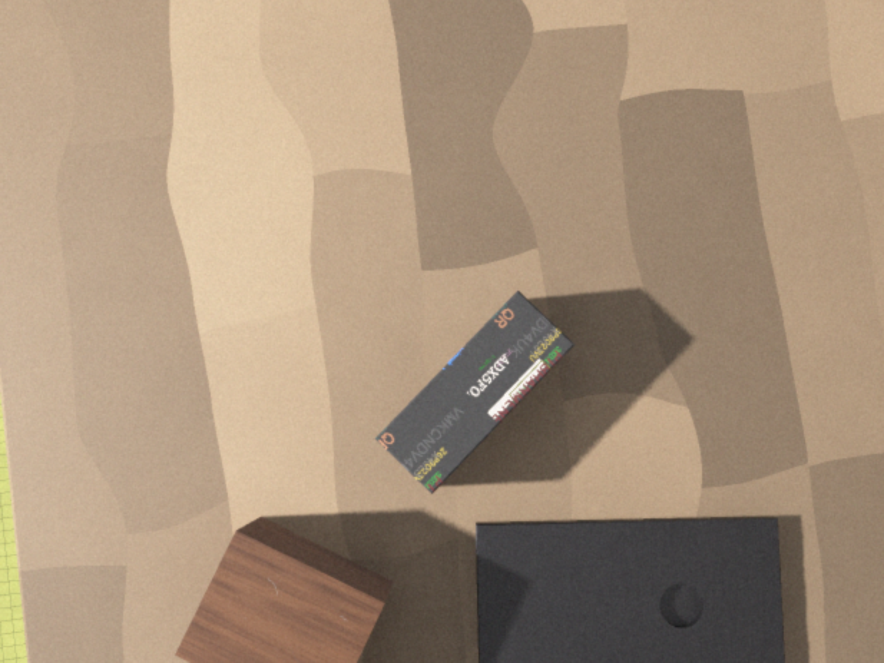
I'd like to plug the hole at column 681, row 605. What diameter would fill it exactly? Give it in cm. 1.9
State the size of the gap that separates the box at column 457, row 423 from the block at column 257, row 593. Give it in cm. 4.4
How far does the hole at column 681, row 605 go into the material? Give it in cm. 0.5
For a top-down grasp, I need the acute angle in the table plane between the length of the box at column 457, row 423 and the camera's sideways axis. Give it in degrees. 46
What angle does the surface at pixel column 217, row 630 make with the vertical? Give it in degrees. 90
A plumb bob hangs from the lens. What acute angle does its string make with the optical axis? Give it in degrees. 5
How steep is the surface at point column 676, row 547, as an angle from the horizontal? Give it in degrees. 0
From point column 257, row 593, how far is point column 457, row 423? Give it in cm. 10.2
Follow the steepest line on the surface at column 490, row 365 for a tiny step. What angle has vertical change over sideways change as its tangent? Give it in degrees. 0
